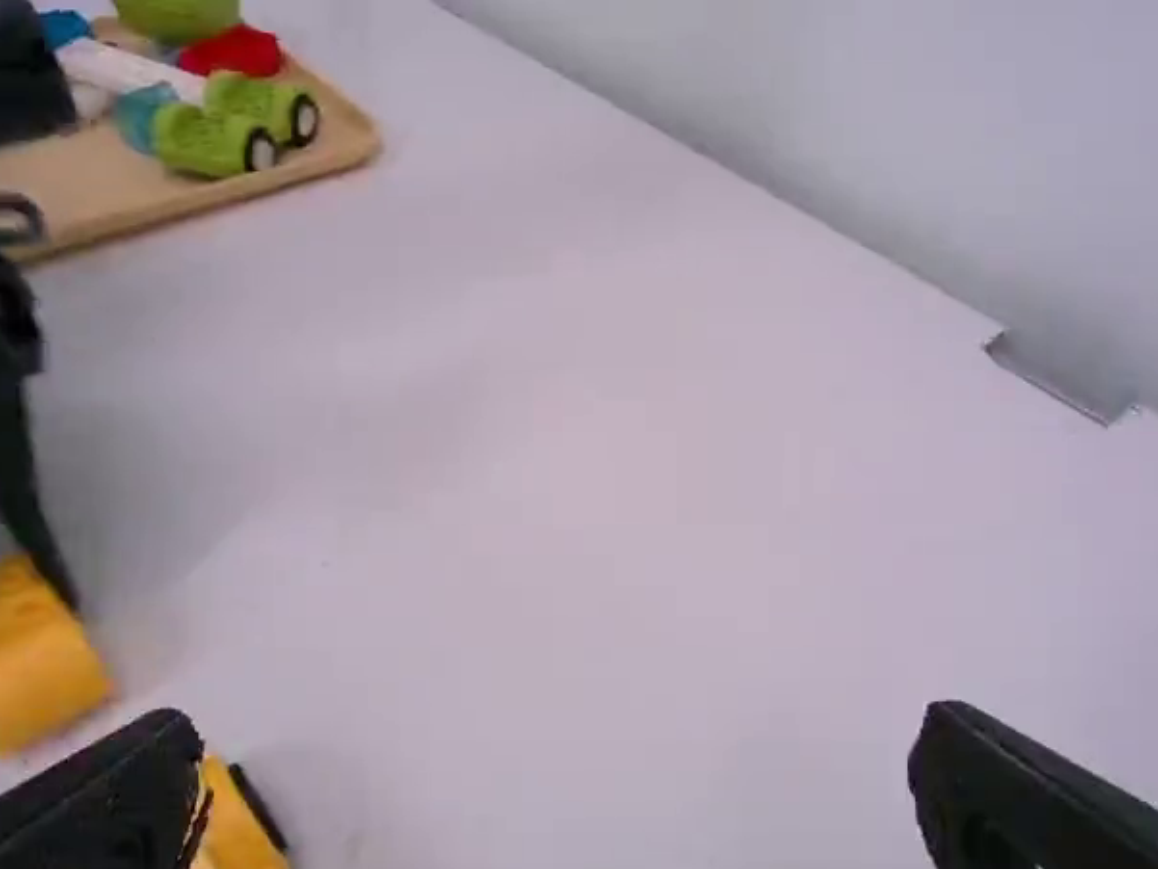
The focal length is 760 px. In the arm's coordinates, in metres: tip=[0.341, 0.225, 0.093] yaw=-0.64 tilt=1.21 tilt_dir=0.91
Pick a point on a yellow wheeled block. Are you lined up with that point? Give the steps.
Yellow wheeled block: pixel (20, 663)
Spot straight below the gripper: below the image
Offset right in the image: about -0.146 m
Offset up in the image: about 0.065 m
Image right, in the arm's axes = (cos(yaw), sin(yaw)) = (cos(-0.64), sin(-0.64)) = (0.802, -0.597)
Image up, in the arm's axes = (-sin(yaw), cos(yaw)) = (0.597, 0.802)
Move = offset right * image right + offset up * image up = -0.146 * (0.802, -0.597) + 0.065 * (0.597, 0.802) = (-0.078, 0.139) m
Target = tip + move = (0.341, 0.225) + (-0.078, 0.139) = (0.263, 0.364) m
Distance to move = sqrt((-0.078)^2 + 0.139^2) = 0.159 m
Lined up (within 0.02 m)? 0.159 >= 0.02, so no
